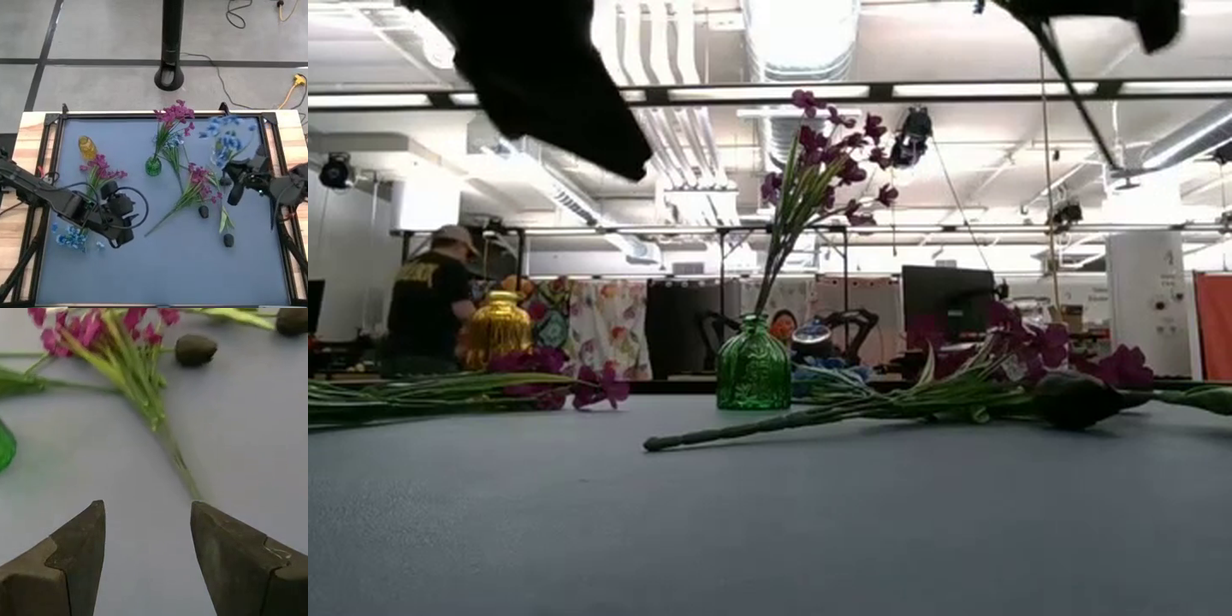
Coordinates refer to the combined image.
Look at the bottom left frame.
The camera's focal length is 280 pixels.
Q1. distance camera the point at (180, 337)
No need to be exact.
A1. Roughly 32 centimeters from the viewpoint.

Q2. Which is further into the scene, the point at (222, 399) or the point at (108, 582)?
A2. The point at (222, 399) is the more distant one.

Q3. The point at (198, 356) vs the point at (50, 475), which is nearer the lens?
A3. I'd say the point at (50, 475).

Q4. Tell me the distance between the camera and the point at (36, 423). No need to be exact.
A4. That's 29 centimeters.

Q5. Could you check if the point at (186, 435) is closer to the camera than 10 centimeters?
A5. no

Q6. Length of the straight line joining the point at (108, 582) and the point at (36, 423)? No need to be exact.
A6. approx 18 centimeters

